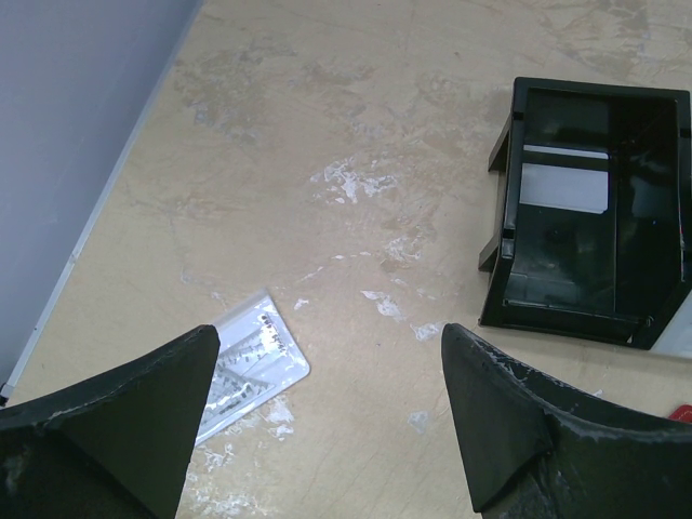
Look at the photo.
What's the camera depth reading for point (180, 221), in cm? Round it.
39
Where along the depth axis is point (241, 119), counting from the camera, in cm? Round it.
41
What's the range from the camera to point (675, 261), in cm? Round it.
27
